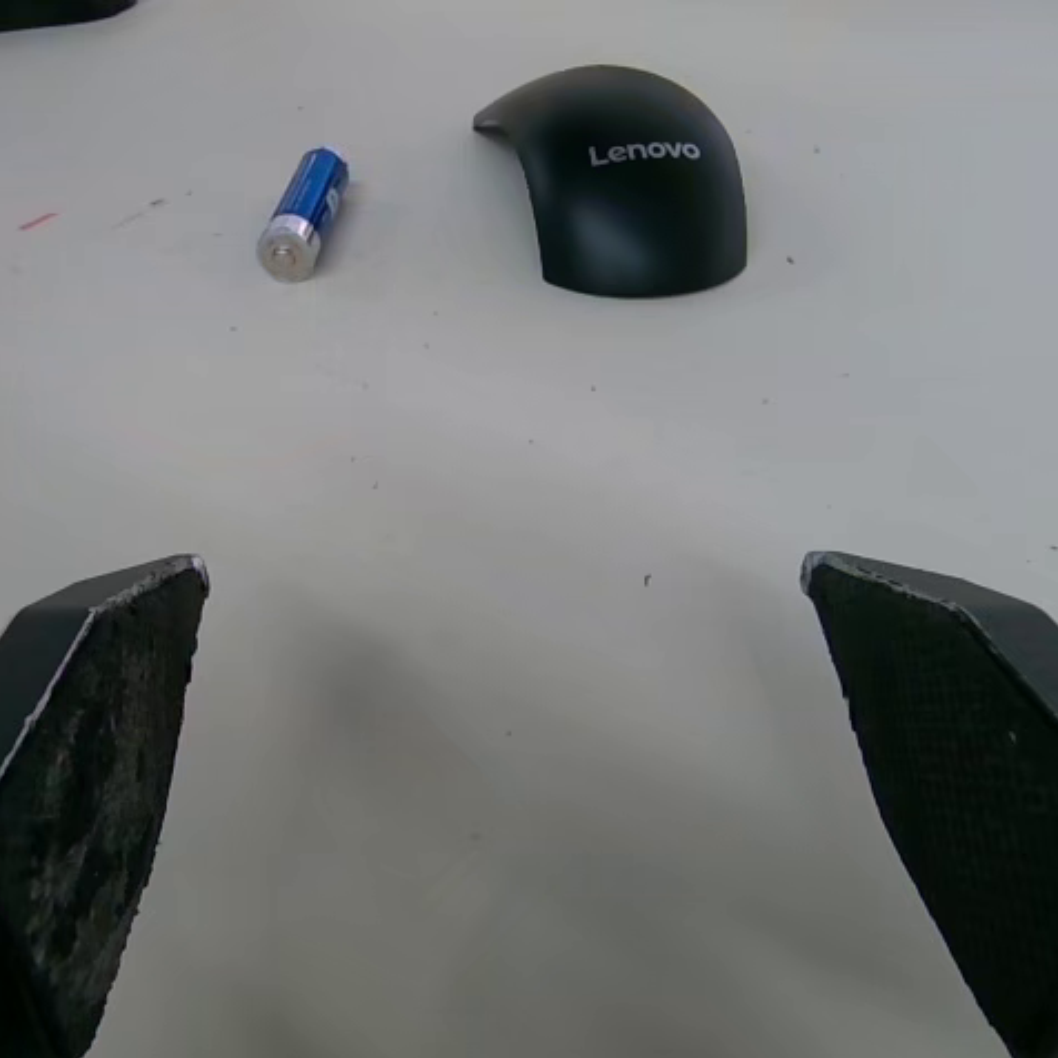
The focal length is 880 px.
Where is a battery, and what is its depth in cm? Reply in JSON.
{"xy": [305, 212], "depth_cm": 20.4}
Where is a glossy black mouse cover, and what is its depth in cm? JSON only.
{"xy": [627, 156], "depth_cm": 19.8}
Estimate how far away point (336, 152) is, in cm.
24.5
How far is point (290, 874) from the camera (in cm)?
10.0
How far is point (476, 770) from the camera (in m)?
0.111
